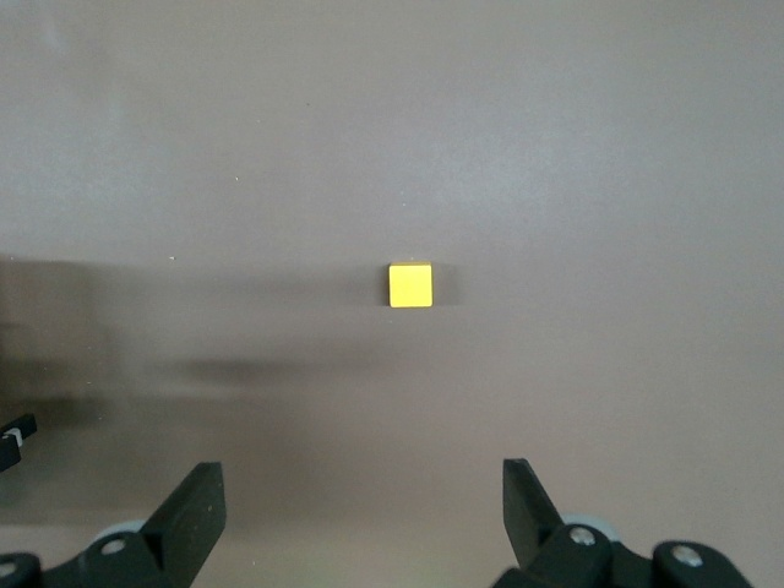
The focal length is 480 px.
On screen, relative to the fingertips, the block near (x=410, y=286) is higher.
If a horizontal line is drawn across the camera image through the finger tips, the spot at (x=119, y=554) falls below it.
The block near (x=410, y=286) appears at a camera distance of 0.567 m.
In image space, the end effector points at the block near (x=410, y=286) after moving up.
